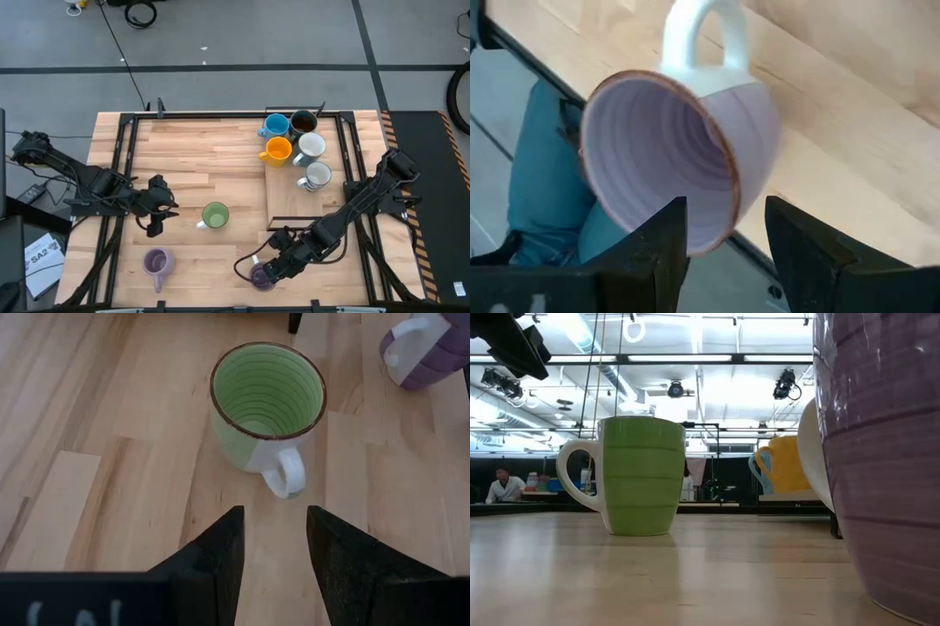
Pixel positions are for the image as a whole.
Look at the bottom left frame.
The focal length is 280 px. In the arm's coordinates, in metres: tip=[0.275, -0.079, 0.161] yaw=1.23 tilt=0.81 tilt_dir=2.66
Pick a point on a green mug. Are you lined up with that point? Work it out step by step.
Green mug: pixel (265, 404)
Spot straight below the gripper: (238, 573)
Error right in the image ≈ 0.016 m
Error up in the image ≈ 0.147 m
Image right, in the arm's axes = (cos(yaw), sin(yaw)) = (cos(1.23), sin(1.23)) = (0.334, 0.942)
Image up, in the arm's axes = (-sin(yaw), cos(yaw)) = (-0.942, 0.334)
Move = error right × image right + error up × image up = 0.016 × (0.334, 0.942) + 0.147 × (-0.942, 0.334) = (-0.133, 0.064) m
New position = tip + move = (0.275, -0.079) + (-0.133, 0.064) = (0.142, -0.015) m
Length of the move = √((-0.133)² + 0.064²) = 0.148 m
Lined up (within 0.02 m)? 0.148 ≥ 0.02, so no
